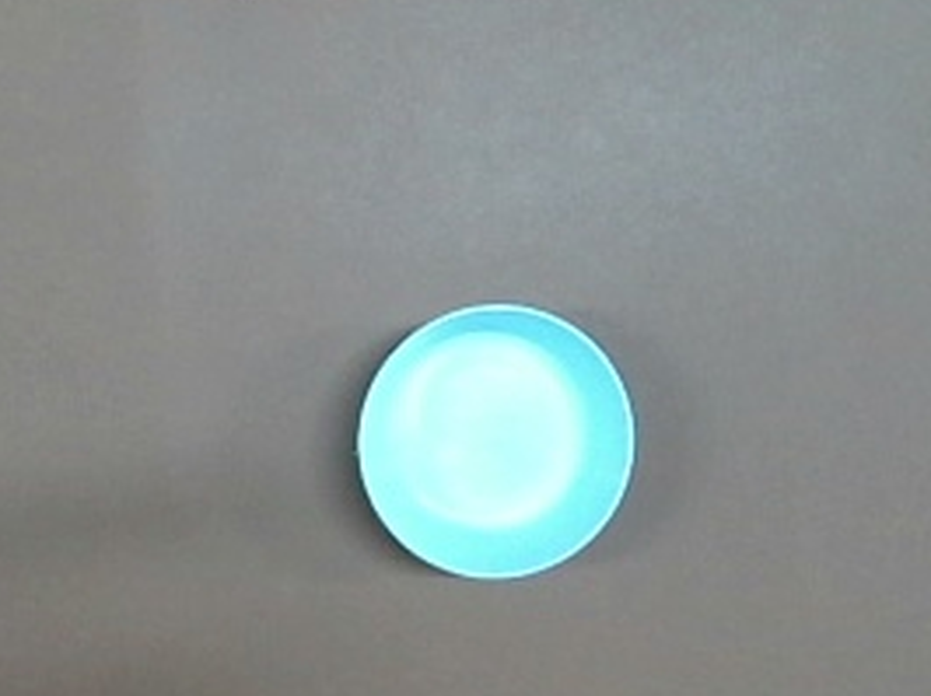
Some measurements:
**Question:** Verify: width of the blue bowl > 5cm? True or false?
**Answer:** True

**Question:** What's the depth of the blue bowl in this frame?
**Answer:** 62.9cm.

